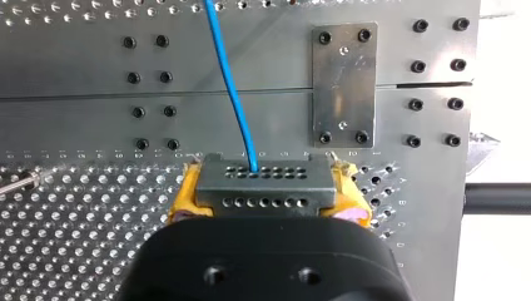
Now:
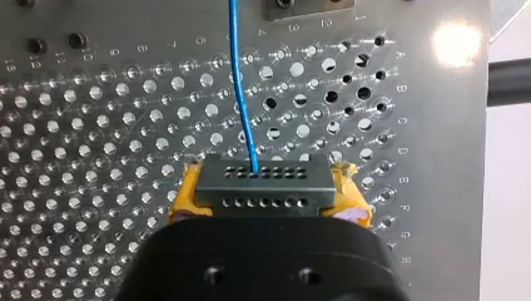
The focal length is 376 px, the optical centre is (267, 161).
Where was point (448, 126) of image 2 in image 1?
[434, 232]
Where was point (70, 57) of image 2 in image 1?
[165, 153]
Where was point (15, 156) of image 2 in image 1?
[110, 216]
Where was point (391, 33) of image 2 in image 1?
[397, 164]
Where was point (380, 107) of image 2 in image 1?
[386, 212]
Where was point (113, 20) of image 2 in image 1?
[201, 134]
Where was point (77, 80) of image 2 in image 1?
[167, 170]
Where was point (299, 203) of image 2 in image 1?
moved
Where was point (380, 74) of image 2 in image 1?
[387, 191]
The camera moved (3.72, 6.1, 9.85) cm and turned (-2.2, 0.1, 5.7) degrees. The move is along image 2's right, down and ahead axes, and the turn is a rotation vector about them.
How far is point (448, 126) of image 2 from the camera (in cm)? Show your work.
Match in image 1: (434, 232)
Lens distortion: small
Without the rotation = (434, 232) rotated by (2.2, -0.1, -5.7) degrees = (438, 200)
Disparity in y = 200 - 126 = 74 px
Pixels from centre = 200 - 161 = 39 px
Depth = (focal length * move down - pixels from centre * move ahead) / disparity = (376 * 6.1 - 39 * 9.85) / 74 = (2293.6 - 384.15) / 74 = 1909.45 / 74 = 25.8 cm
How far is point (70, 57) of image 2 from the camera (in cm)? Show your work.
Match in image 1: (165, 153)
Lens distortion: small
Without the rotation = (165, 153) rotated by (2.2, -0.1, -5.7) degrees = (163, 149)
Disparity in x = 163 - 70 = 93 px
Pixels from centre = 163 - 267 = -104 px
Depth = (focal length * move right - pixels from centre * move ahead) / disparity = (376 * 3.72 - (-104) * 9.85) / 93 = (1398.72 - (-1024.4)) / 93 = 2423.12 / 93 = 26.1 cm
